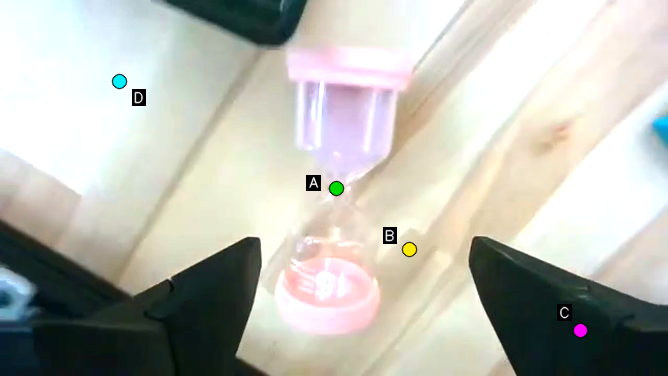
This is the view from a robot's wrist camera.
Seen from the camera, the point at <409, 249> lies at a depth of sixteen centimetres.
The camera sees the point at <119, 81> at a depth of fourteen centimetres.
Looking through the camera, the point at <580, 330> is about seven centimetres away.
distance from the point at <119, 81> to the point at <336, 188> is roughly ten centimetres
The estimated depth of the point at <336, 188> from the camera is fifteen centimetres.
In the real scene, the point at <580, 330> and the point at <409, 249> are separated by ten centimetres, point to point.
